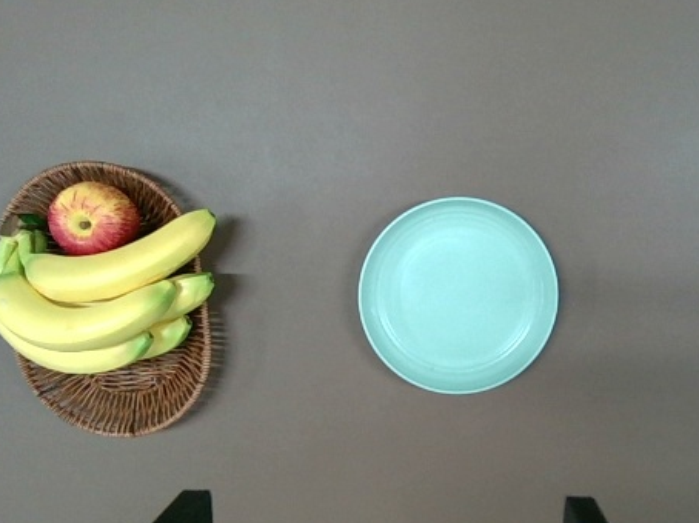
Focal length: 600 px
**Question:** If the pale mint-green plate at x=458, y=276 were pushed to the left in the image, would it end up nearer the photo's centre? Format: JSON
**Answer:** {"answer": "yes"}

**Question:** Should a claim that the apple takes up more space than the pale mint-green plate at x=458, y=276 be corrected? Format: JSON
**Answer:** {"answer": "yes"}

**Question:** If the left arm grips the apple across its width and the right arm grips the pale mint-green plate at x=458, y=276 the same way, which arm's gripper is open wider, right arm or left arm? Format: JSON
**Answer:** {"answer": "right arm"}

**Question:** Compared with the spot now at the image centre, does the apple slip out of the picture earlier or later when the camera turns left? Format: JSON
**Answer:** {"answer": "later"}

